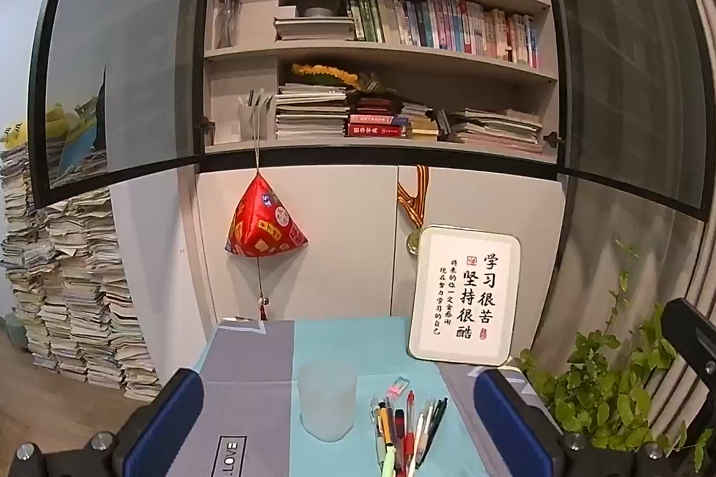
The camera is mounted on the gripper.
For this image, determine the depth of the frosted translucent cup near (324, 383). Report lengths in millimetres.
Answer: 404 millimetres
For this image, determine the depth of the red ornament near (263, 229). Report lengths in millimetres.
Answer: 671 millimetres
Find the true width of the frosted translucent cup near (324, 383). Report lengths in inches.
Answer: 2.7 inches
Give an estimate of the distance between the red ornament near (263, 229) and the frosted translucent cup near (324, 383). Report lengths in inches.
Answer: 15.3 inches
